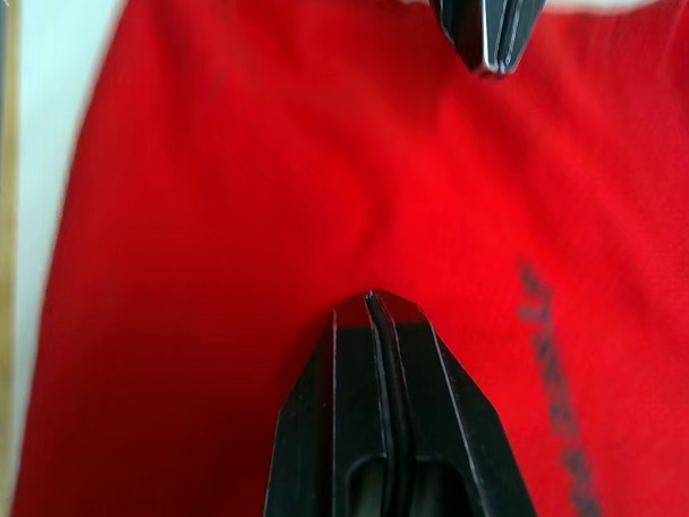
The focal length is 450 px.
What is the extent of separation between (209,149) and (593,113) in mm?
103

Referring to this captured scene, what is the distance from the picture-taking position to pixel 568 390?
0.091m

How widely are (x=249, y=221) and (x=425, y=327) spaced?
0.046m

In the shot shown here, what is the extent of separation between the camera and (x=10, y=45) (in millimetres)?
119

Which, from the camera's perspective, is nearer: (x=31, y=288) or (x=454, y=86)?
(x=31, y=288)

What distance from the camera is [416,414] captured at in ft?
0.195

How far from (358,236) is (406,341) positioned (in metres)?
0.035

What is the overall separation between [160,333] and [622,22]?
6.08 inches

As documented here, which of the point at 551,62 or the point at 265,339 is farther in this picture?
the point at 551,62

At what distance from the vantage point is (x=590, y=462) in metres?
0.086

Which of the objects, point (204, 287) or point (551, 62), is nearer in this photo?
point (204, 287)

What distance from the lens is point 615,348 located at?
97mm

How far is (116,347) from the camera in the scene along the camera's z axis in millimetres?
88

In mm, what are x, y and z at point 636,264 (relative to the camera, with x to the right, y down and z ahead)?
(70, 1, 105)

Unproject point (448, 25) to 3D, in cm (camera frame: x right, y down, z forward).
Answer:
(2.5, -5.5, 10.4)

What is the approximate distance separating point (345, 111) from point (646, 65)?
0.302 feet

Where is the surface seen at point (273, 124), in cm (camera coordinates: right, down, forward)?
(-1.7, -3.2, 10.6)

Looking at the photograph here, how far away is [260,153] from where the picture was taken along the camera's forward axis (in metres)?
0.103

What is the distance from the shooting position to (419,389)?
0.207 ft

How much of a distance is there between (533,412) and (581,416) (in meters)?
0.011

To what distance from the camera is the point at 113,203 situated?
0.317ft
